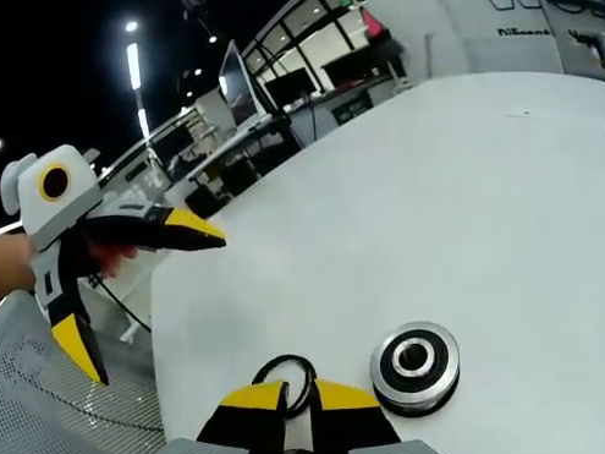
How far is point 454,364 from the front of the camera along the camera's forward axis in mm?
85

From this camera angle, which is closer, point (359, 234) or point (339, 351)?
point (339, 351)

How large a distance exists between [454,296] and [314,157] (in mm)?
432

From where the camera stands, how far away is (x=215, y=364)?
173 millimetres

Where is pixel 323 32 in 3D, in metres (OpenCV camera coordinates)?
(0.291, -2.701, 2.824)

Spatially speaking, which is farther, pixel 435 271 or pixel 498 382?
pixel 435 271

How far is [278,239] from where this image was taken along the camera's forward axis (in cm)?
29.2

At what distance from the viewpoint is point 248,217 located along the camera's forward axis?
406 millimetres

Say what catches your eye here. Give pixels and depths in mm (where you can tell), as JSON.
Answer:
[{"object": "free wheel", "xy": [414, 365], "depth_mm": 92}, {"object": "ring", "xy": [269, 367]}]

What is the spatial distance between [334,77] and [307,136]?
1.51 metres

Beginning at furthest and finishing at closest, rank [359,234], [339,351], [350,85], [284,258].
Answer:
[350,85], [284,258], [359,234], [339,351]

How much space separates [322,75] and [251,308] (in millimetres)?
3957

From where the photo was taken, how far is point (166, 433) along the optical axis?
0.419 ft

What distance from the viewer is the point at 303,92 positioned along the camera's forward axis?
2.38 meters

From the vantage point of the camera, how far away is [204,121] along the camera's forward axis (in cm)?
404.0

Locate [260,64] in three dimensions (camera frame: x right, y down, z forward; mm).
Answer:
(-693, -2823, 3788)

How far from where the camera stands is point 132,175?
363.5 cm

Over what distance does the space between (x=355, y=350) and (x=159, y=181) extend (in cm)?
446.6
